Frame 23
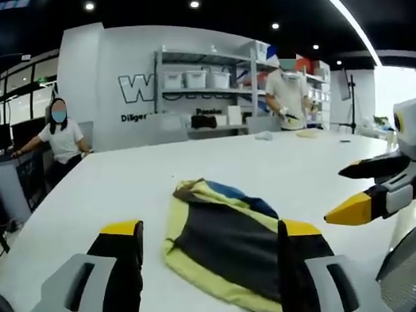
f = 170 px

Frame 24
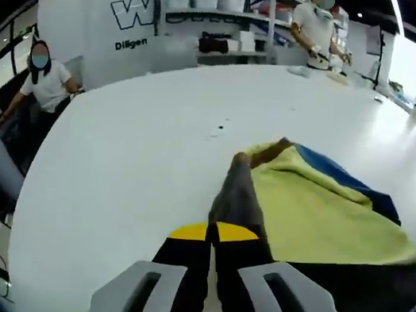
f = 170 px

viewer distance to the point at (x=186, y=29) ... 1.90 metres
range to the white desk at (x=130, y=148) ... 0.28 metres
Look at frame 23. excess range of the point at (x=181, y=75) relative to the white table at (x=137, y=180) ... 1.55 metres
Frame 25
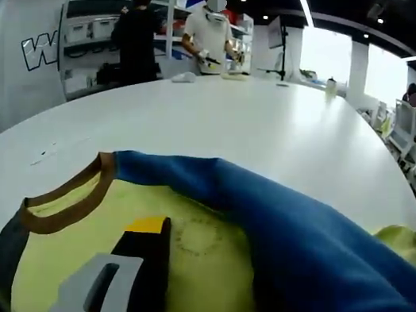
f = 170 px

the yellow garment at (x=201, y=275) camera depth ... 0.09 metres
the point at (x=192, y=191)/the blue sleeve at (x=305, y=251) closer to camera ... The blue sleeve at (x=305, y=251)
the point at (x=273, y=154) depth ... 0.22 metres
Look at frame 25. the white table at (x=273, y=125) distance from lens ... 0.32 metres
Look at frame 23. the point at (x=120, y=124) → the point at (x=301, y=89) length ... 2.53 metres
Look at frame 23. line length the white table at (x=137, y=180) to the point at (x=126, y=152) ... 0.47 metres
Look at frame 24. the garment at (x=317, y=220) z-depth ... 0.16 metres
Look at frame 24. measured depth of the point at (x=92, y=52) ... 1.51 metres
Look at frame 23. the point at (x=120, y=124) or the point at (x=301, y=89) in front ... The point at (x=301, y=89)
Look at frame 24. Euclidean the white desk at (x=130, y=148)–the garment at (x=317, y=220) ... 0.31 metres
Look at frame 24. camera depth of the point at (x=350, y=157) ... 0.25 metres
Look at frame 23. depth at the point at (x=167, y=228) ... 0.29 metres
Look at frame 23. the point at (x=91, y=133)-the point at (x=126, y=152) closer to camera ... The point at (x=126, y=152)
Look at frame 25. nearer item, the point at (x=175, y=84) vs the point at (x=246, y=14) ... The point at (x=175, y=84)
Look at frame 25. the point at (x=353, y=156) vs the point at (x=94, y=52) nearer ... The point at (x=353, y=156)
